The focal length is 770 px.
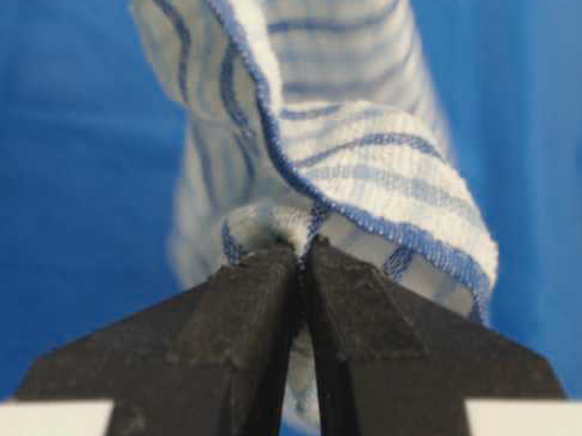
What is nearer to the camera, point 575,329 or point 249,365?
point 249,365

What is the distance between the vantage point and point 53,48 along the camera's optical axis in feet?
1.534

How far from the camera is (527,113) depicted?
46.1cm

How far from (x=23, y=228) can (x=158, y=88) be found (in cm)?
11.4

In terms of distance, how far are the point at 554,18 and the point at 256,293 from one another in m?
0.429

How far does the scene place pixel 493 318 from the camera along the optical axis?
1.356 feet

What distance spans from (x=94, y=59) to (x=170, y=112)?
59mm

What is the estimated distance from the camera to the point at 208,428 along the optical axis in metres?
0.085

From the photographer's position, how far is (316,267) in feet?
0.450

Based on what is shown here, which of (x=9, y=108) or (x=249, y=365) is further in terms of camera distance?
(x=9, y=108)

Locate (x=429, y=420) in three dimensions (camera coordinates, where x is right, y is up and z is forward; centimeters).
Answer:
(1.6, -2.3, 8.5)

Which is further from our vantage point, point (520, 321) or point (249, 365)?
point (520, 321)

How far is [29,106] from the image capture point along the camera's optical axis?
1.485 ft

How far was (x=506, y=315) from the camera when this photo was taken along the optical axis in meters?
0.414

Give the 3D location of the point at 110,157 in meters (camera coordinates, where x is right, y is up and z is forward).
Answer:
(-0.104, 0.035, 0.442)

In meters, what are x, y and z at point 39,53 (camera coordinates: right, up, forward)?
(-0.153, 0.100, 0.466)

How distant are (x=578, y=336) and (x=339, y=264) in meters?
0.313

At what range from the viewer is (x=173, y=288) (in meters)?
0.413

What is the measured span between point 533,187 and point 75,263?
0.263m

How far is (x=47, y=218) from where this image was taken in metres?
0.427
